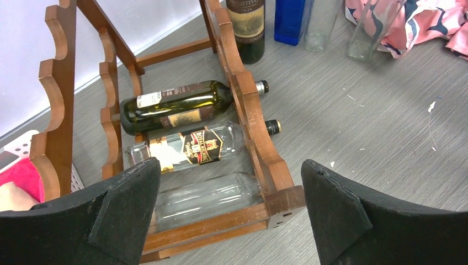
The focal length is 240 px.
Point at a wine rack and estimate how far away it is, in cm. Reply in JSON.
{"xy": [269, 215], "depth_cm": 17.9}
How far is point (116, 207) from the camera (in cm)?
9.4
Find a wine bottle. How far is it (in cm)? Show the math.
Pixel: (184, 105)
Edge pixels: (172, 88), (180, 125)
Size in pixels = √((180 − 172)² + (125 − 88)²) = 38 px
Actual size ≈ 7.1 cm
Distance from the camera = focal length × actual size ÷ size in pixels = 240 × 7.1 ÷ 38 = 44.8 cm
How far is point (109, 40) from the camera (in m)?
0.442
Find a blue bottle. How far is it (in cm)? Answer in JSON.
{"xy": [291, 27], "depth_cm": 52.1}
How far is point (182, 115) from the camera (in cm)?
45.0
